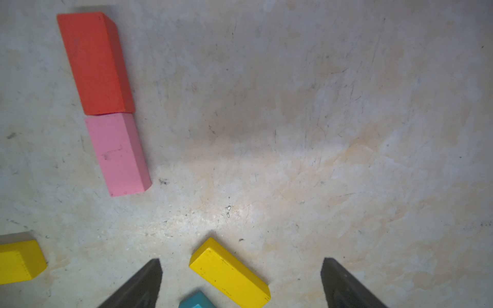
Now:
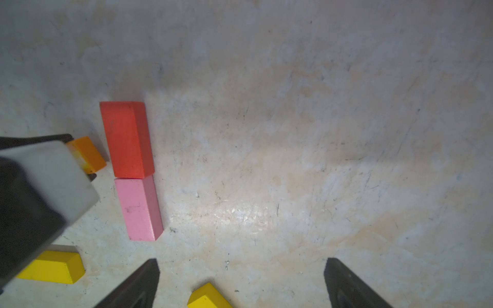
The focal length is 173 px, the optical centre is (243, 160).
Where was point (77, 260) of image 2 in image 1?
[35, 249]
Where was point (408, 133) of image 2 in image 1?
[379, 42]
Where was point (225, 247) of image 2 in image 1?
[224, 190]
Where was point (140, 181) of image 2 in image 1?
[120, 115]
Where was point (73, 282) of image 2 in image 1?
[32, 277]
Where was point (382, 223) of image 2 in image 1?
[367, 134]
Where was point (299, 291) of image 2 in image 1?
[302, 224]
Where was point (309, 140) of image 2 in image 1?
[298, 56]
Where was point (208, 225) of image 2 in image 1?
[204, 167]
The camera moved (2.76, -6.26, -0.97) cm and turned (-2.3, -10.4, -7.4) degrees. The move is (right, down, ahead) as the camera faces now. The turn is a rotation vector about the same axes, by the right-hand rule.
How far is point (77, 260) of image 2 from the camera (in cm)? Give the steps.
Match in image 1: (35, 249)
Lens distortion: small, but non-square pixels can throw off triangulation
Depth by eye ≈ 19.7 cm
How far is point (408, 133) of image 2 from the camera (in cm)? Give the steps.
Match in image 1: (379, 42)
Lens distortion: small, but non-square pixels can throw off triangulation
Depth by eye ≈ 12.7 cm
